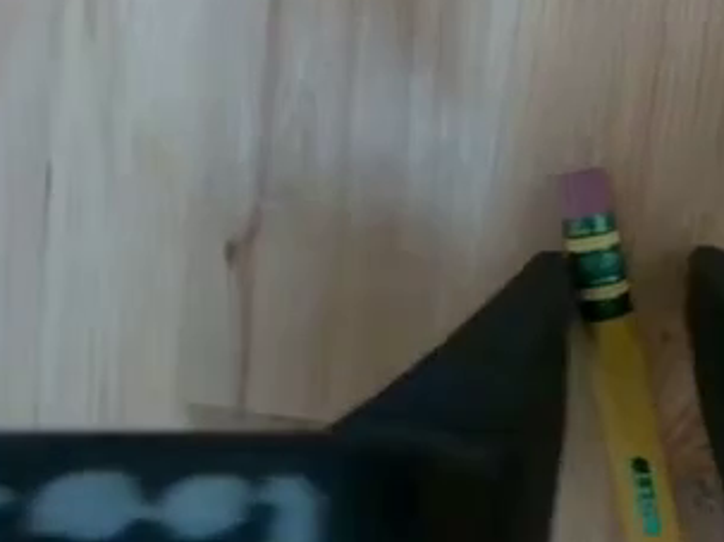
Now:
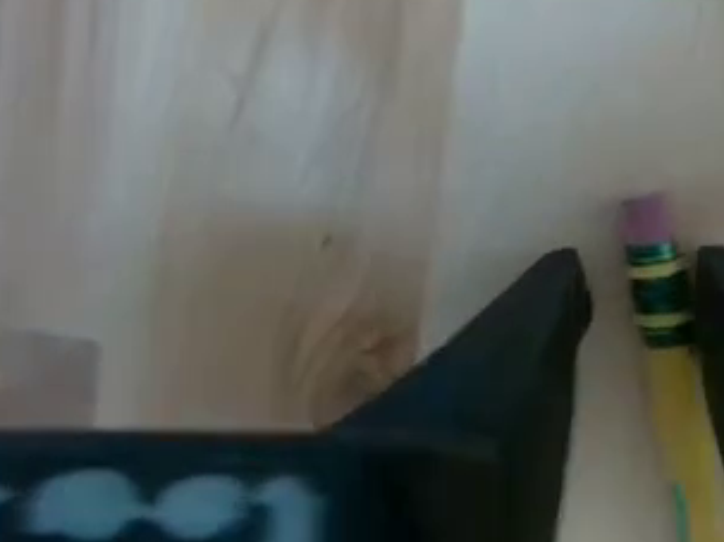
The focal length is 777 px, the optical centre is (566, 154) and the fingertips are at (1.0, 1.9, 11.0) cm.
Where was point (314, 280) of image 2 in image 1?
[656, 377]
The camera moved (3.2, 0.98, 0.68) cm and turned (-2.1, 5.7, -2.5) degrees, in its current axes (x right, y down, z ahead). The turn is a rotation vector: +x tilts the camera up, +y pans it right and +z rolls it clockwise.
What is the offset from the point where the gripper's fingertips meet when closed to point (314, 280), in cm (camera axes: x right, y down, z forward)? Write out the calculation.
Same point in image 1: (656, 377)
Lens distortion: small
Corrected for the turn = (656, 377) rotated by (2.1, -5.7, 2.5) degrees = (569, 347)
Disparity in x = 569 - 314 = 255 px
Pixels from centre = 569 - 566 = 3 px
Depth = (focal length * move right - pixels from centre * move ahead) / disparity = (777 * 3.2 - 3 * 0.68) / 255 = (2486.4 - 2.04) / 255 = 2484.36 / 255 = 9.7 cm
Right of the camera = (x - centre x) * depth / focal length = (314 - 566) * 9.7 / 777 = -3.1 cm
Down from the camera = (y - centre y) * depth / focal length = (280 - 154) * 9.7 / 777 = 1.6 cm
From the fingertips = (right, down, depth) - fingertips = (-3.1, 1.6, 9.7) - (1.0, 1.9, 11.0) = (-4.1, -0.3, -1.3) cm
Would the fingertips close on that exact spot? maybe
